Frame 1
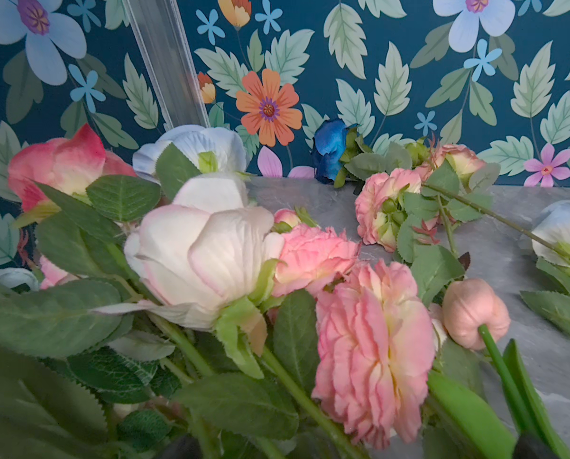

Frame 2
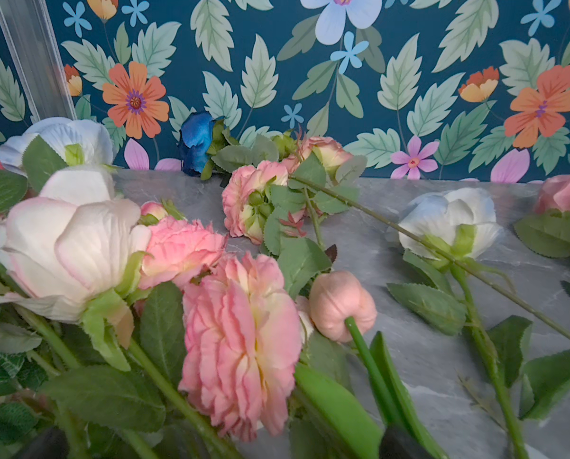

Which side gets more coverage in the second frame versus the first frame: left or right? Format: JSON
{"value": "right"}
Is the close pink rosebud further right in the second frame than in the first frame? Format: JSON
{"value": "no"}
